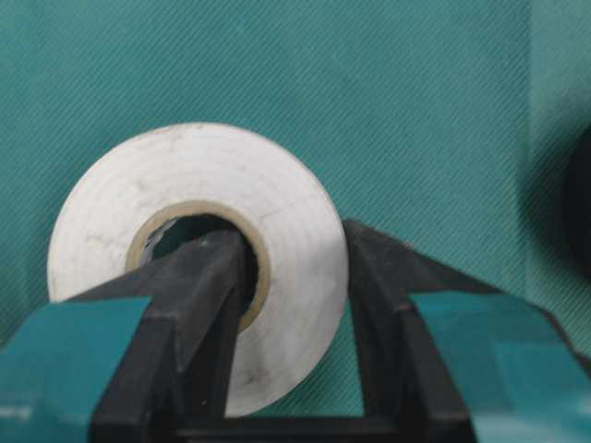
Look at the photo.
**Question:** Which of point x=182, y=139 and point x=117, y=286 is at the greater distance from the camera? Answer in JSON.
**Answer:** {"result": "point x=182, y=139"}

**Question:** How far off is point x=518, y=244 from point x=182, y=139 in centimetres? Answer in JSON.
**Answer:** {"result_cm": 9.6}

**Question:** What's the z-distance of point x=469, y=294 from the camera in centimetres? Answer in JSON.
**Answer:** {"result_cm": 9.0}

**Question:** Estimate depth: point x=518, y=244. Measure in centimetres. Answer in JSON.
**Answer:** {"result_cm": 16.1}

**Question:** Give the 3D distance separating point x=563, y=221 and point x=135, y=25. Measure in centimetres. Answer in JSON.
**Answer:** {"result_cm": 12.7}

**Question:** Determine the distance from point x=120, y=30 to point x=469, y=294. Measure in centimetres. Answer in JSON.
**Answer:** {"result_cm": 11.3}

**Question:** How much distance separates the camera from point x=135, y=25 in centimetres? Answer in JSON.
**Answer:** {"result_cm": 15.3}

**Question:** Estimate depth: point x=120, y=30. Measure in centimetres. Answer in JSON.
**Answer:** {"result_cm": 15.3}

